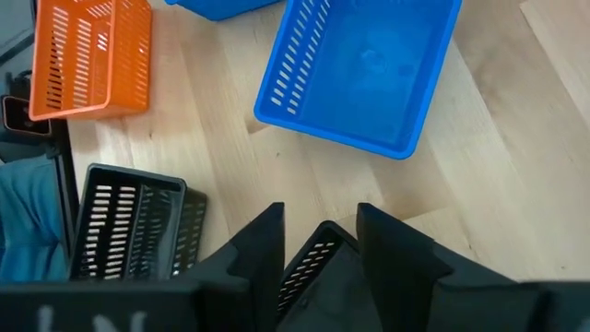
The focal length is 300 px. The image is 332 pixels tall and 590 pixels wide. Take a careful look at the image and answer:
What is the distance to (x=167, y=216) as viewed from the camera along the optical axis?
30.2 centimetres

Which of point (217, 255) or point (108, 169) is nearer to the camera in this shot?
point (217, 255)

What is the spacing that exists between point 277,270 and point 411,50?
221 millimetres

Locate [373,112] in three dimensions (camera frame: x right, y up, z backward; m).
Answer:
(0.065, 0.044, -0.245)

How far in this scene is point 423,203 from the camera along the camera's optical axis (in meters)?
0.227

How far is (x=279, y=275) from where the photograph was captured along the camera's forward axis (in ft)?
0.293

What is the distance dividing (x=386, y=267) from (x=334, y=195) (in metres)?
0.172

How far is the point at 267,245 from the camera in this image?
7.0 centimetres

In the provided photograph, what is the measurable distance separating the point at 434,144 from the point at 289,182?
0.121 m

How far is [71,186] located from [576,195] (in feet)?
1.591

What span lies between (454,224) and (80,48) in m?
0.437

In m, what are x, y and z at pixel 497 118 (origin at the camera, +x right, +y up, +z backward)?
(0.148, 0.035, -0.216)

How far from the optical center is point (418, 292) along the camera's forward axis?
6.4cm

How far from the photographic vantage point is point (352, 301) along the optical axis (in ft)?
0.774

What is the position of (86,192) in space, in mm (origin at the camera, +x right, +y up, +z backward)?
(-185, -23, -263)

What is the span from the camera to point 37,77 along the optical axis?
0.316 meters

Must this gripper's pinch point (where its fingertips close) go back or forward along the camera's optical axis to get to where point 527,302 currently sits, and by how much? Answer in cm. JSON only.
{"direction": "back", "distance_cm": 7.1}

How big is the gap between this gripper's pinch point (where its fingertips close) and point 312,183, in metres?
0.148

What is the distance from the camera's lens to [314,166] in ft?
0.847

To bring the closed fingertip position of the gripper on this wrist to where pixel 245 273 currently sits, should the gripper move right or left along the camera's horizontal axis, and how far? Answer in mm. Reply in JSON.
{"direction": "left", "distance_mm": 20}

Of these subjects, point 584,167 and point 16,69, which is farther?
point 16,69

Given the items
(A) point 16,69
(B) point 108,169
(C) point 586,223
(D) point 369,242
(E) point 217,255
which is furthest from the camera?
(A) point 16,69

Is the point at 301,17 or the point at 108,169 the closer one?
the point at 301,17

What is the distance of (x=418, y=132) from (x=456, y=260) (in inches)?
5.09

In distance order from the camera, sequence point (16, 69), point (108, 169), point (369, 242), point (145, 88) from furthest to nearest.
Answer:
point (16, 69)
point (145, 88)
point (108, 169)
point (369, 242)

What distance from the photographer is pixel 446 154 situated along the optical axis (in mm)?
225

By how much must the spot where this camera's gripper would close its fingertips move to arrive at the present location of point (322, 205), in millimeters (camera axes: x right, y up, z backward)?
(13, -14, -144)
